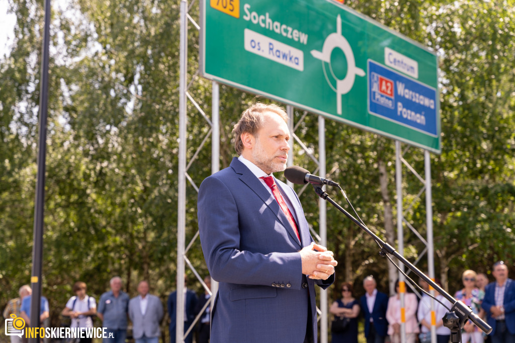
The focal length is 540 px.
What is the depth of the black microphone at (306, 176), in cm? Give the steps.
Edges: (290, 166), (337, 186)
Physical size parallel to the image plane: about 27.2 cm
Size in pixels = sqrt((337 - 290)^2 + (186 - 166)^2) = 51 px
Distance from the camera = focal length * physical size / size in pixels = 540 * 27.2 / 51 = 288.0 cm
